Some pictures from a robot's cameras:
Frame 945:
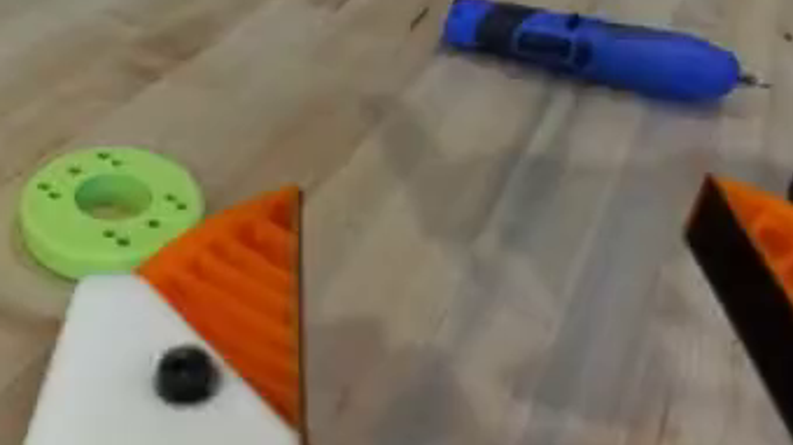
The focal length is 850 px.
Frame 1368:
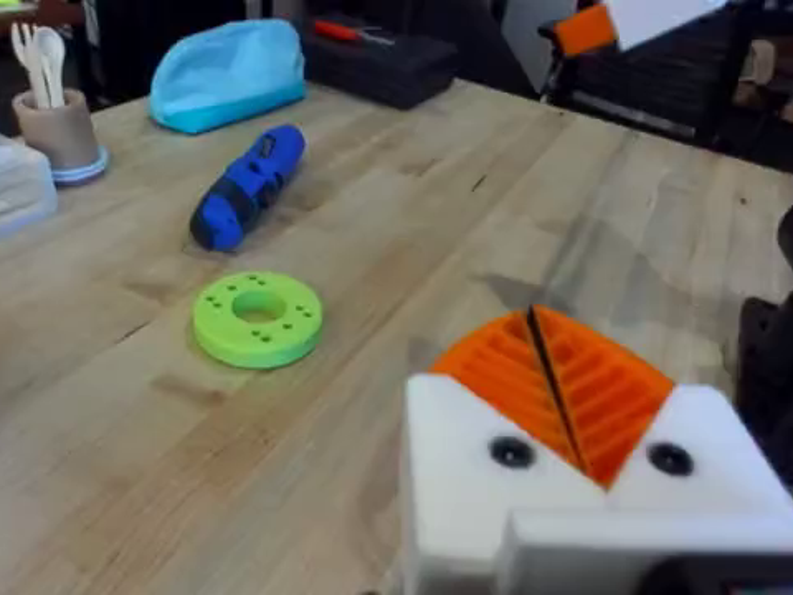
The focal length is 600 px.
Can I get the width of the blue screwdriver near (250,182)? 5.1 cm wide.
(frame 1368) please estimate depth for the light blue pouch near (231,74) That's 69.5 cm.
